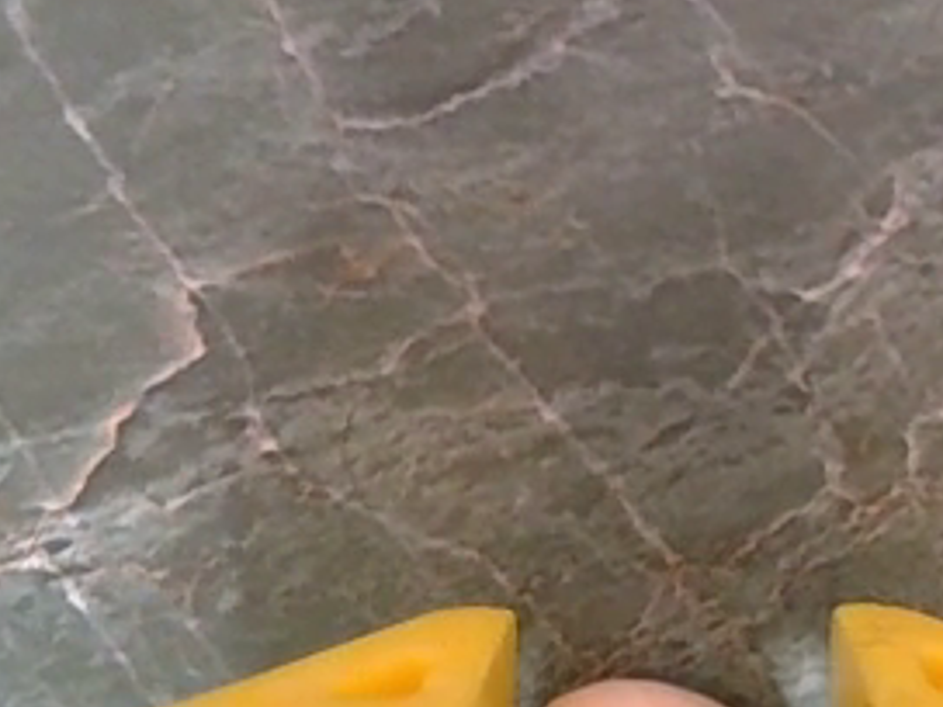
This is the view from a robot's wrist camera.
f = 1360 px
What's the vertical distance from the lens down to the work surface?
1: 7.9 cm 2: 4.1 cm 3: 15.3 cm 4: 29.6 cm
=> 1: 7.9 cm
